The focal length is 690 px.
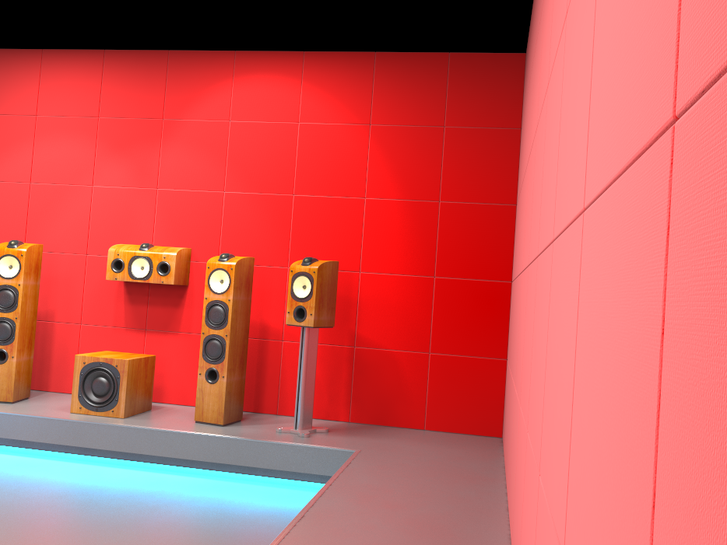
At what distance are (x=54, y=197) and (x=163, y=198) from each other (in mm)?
849

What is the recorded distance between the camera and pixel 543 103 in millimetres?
2179

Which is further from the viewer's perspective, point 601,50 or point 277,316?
point 277,316

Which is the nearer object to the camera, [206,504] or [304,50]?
[206,504]

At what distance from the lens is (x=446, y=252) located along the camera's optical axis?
4516 mm

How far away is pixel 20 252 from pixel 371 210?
90.0 inches

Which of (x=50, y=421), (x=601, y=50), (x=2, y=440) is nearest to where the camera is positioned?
(x=601, y=50)

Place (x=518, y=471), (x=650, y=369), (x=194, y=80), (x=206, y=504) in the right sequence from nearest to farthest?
1. (x=650, y=369)
2. (x=518, y=471)
3. (x=206, y=504)
4. (x=194, y=80)

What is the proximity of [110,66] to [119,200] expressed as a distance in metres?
0.99

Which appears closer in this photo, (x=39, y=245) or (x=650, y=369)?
(x=650, y=369)

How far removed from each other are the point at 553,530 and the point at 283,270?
370cm

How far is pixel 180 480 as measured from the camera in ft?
12.7

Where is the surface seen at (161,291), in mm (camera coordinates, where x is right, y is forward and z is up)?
(-1417, 4866, -136)

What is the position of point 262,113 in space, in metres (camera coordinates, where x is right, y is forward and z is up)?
(-0.70, 4.79, 1.10)

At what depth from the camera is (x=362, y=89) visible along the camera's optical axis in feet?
15.3

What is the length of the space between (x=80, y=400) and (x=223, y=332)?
0.98 meters

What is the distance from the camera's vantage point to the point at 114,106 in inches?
197

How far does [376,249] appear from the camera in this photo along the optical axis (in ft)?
15.1

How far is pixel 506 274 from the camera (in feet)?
14.6

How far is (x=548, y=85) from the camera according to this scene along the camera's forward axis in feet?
6.56

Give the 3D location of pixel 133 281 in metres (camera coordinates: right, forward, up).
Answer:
(-1.54, 4.66, -0.06)

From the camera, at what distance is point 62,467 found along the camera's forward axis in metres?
3.97

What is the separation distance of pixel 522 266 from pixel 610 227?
2.25 meters
